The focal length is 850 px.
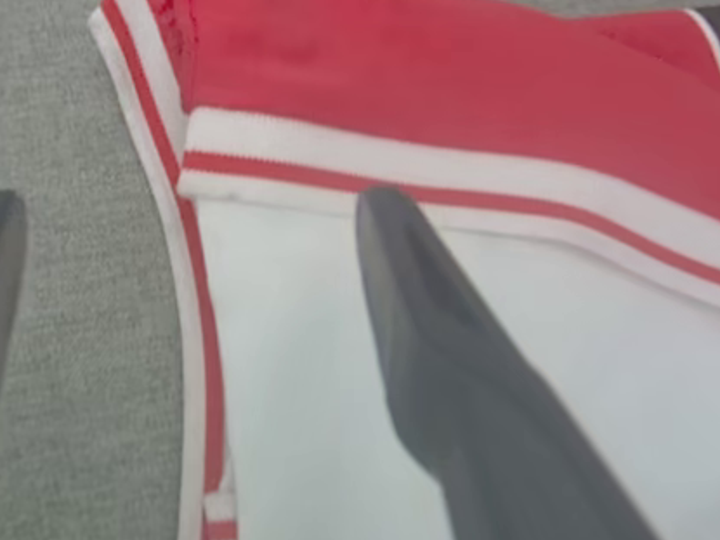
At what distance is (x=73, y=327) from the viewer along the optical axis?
17.9 cm

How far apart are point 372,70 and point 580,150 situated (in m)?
0.050

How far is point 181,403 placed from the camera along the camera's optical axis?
0.180m

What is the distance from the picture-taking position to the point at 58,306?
7.07 inches

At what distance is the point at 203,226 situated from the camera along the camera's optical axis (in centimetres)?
17.8

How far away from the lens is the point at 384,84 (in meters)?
0.187

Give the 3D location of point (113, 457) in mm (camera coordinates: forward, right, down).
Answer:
(174, -50, 38)

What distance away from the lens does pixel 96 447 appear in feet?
0.570

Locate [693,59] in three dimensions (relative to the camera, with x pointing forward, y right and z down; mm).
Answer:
(225, 85, -54)

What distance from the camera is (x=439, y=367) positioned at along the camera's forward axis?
3.28 inches

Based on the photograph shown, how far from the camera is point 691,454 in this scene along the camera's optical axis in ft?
0.622

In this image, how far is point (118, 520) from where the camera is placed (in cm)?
17.1

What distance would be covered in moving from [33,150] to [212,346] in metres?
0.065

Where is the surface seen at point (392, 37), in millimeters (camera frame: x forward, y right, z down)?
(193, 8, -53)
